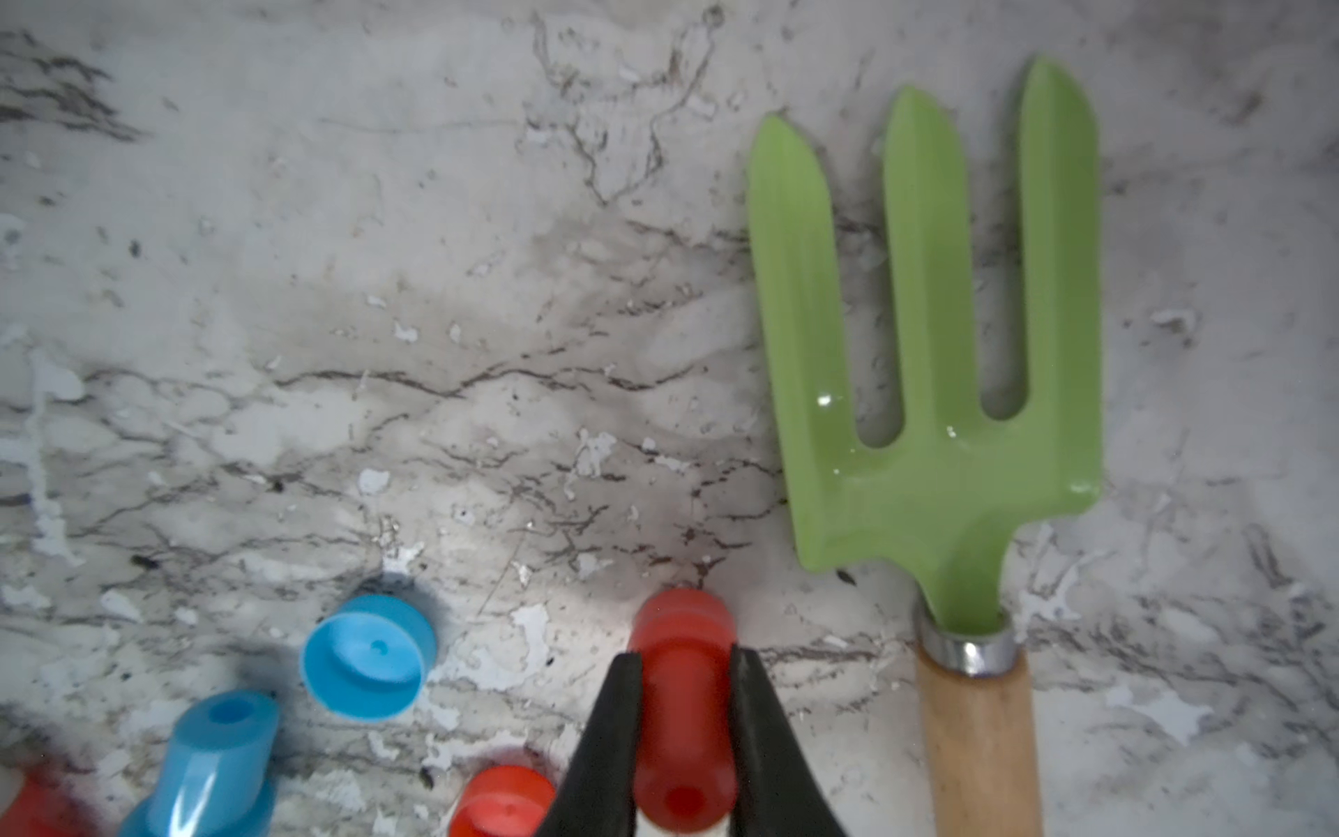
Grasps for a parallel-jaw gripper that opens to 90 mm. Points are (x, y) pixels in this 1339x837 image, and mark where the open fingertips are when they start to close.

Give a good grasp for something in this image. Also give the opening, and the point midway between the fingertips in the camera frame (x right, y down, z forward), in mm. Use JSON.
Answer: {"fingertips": [[282, 587], [467, 704]], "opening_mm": 49, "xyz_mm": [-69, 51, 110]}

